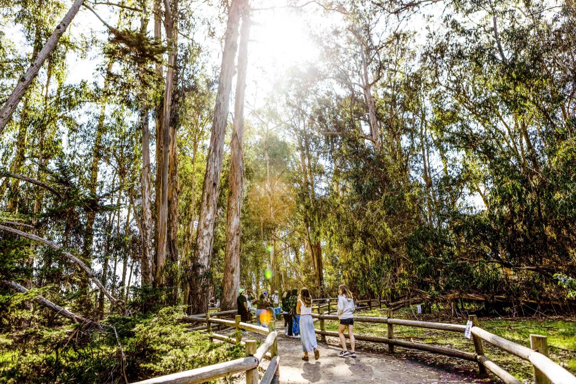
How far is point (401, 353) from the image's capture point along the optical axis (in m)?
6.00

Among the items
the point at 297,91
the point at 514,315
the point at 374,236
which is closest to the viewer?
the point at 514,315

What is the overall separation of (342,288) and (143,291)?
150 inches

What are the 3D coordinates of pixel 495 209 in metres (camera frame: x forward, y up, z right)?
(9.41, -0.51, 6.00)

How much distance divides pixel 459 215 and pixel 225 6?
520 inches

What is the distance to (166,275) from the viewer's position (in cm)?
1079

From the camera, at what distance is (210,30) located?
15000 millimetres

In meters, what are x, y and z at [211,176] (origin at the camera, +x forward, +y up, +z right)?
(12.20, 0.57, -2.85)

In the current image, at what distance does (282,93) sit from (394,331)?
50.1 ft

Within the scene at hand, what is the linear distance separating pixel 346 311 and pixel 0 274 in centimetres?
543

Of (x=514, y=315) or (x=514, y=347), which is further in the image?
(x=514, y=315)

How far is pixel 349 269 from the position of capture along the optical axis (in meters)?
14.2

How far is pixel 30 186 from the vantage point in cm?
1382

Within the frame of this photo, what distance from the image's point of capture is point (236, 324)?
21.2 feet

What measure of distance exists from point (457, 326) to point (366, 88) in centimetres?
1549

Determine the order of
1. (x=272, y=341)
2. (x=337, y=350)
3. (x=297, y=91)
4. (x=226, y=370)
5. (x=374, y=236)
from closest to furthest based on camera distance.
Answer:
1. (x=226, y=370)
2. (x=272, y=341)
3. (x=337, y=350)
4. (x=374, y=236)
5. (x=297, y=91)

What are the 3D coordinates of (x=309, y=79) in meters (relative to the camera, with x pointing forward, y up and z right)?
(18.89, 6.53, 1.24)

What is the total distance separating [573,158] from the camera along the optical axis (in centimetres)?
874

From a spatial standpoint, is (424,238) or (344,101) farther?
(344,101)

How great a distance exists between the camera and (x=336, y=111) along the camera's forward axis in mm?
19375

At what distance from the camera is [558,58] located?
13.1 m

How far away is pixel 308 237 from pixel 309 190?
9.80ft

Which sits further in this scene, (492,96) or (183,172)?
(183,172)
